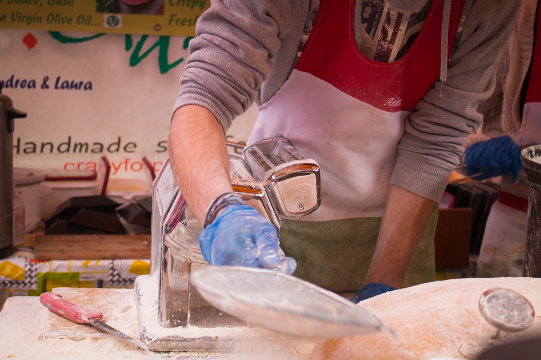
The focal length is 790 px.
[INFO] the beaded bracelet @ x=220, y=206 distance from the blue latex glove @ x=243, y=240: 0.1 m
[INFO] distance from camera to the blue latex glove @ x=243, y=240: 1.0 m
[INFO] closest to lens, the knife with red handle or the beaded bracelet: the beaded bracelet
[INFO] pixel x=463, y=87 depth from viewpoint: 1.5 m
